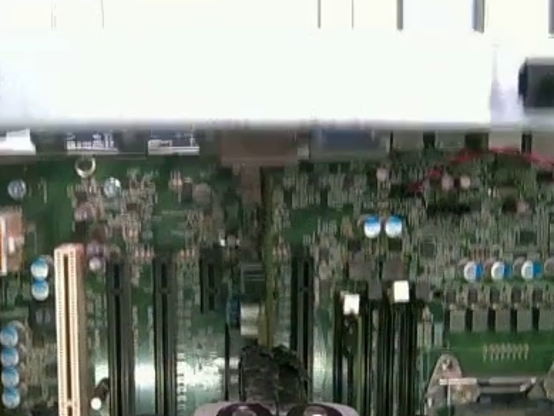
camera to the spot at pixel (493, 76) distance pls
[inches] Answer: It's 4.0 in away.
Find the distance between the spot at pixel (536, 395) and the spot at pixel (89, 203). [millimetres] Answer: Around 223 mm, point to point.
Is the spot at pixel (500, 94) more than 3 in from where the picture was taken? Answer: yep
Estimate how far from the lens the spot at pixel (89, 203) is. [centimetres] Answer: The depth is 24.3 cm.
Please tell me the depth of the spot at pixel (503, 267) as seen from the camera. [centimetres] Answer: Approximately 25.5 cm.
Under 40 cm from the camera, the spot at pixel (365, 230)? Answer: yep
